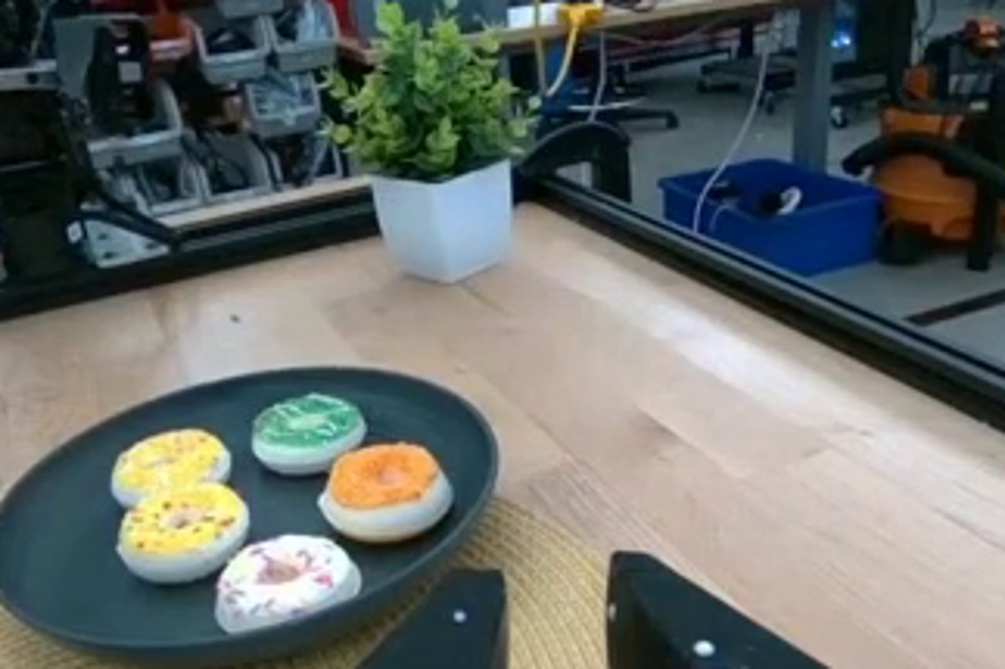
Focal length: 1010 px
Would the donut at (290, 574) go between two walls 0.02 metres apart?
=> no
What depth would a depth sensor at the camera report for the black plate?
=> 0.371 metres
Where along the depth axis is the donut at (290, 574), counting from the camera?
=> 0.340 metres
